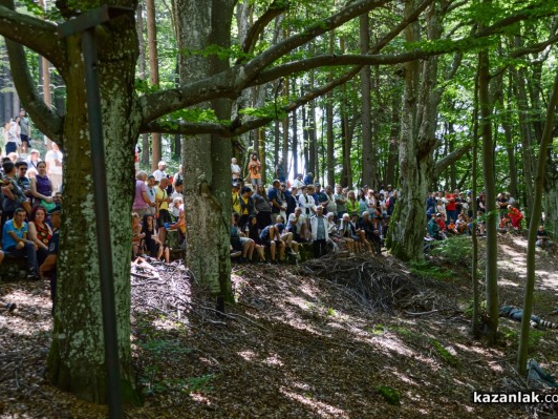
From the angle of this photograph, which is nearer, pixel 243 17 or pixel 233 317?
pixel 233 317

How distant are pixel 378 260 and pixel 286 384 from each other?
8057 millimetres

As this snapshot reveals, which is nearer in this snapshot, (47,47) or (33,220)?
(47,47)

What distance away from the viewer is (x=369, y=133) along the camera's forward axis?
19.7 metres

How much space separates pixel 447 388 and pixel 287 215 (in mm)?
7366

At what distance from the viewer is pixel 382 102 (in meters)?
30.4

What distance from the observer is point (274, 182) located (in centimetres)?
1485

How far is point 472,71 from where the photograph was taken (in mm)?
13931

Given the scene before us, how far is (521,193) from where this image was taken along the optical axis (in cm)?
3443

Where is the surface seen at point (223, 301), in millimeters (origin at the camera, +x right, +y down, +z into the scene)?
(-877, 1470, 9137)

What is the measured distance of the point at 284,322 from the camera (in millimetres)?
9883

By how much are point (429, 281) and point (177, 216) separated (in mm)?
6988

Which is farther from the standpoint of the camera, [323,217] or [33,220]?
[323,217]

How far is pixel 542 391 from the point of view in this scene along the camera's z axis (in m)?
9.30

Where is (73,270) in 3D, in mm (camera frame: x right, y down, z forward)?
(-1815, 539, 5075)

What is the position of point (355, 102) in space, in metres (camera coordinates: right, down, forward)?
(3.71, -5.22, 28.03)

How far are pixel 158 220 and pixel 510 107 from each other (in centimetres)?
1456

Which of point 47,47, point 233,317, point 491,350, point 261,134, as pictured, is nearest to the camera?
point 47,47

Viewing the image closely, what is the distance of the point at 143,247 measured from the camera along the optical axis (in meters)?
11.1

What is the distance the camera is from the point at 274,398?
22.1ft

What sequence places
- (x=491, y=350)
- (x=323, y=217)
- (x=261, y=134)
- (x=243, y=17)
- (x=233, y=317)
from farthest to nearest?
(x=261, y=134) > (x=243, y=17) > (x=323, y=217) > (x=491, y=350) > (x=233, y=317)

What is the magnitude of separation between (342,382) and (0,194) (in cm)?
617

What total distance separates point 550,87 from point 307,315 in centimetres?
2064
